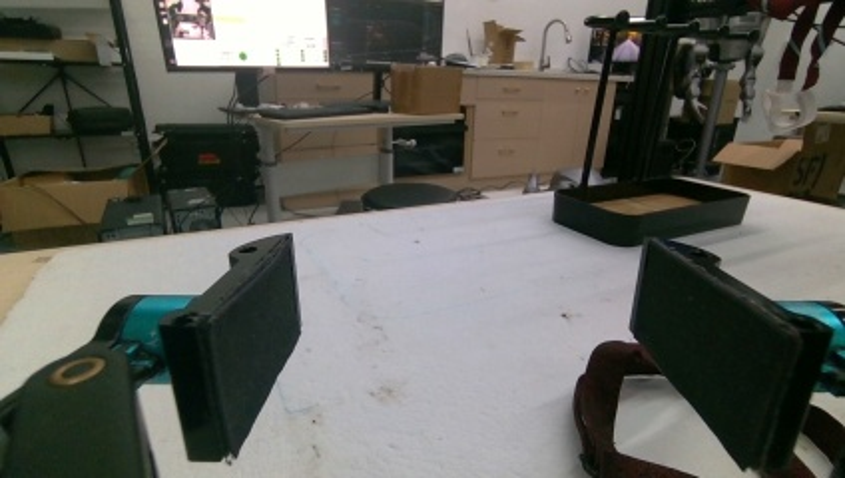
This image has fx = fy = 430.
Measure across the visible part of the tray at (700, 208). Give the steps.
True size ~ 20.0 cm
Edges: (557, 222), (747, 201)
Size in pixels = sqrt((747 - 557)**2 + (222 - 201)**2) = 191 px
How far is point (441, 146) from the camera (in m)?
2.88
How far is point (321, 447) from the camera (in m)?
0.17
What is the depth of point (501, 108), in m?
2.97
